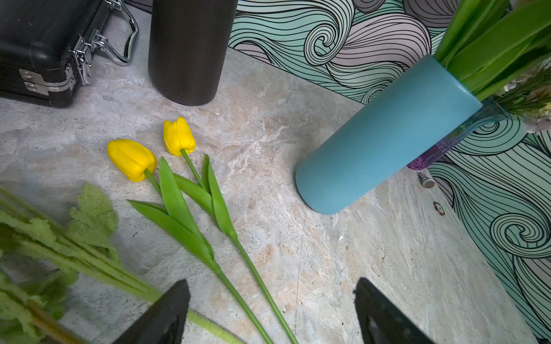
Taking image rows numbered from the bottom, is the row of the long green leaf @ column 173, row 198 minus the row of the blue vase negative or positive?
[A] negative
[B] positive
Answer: [A]
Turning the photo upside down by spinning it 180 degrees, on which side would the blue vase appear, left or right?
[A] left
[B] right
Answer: [A]
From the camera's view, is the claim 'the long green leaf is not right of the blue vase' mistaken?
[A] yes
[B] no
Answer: [B]
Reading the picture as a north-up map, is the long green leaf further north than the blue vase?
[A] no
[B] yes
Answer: [A]
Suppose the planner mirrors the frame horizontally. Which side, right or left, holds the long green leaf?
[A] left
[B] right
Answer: [B]
